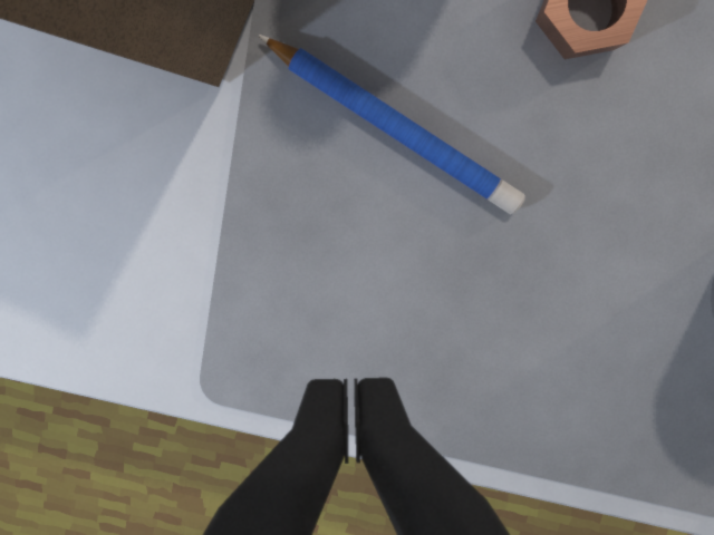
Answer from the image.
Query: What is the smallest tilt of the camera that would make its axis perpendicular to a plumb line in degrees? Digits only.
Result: 78
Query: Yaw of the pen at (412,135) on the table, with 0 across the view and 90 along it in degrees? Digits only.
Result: 33
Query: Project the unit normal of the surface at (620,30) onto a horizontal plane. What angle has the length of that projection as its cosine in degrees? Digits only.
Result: 89
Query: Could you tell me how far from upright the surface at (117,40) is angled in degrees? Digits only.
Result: 0
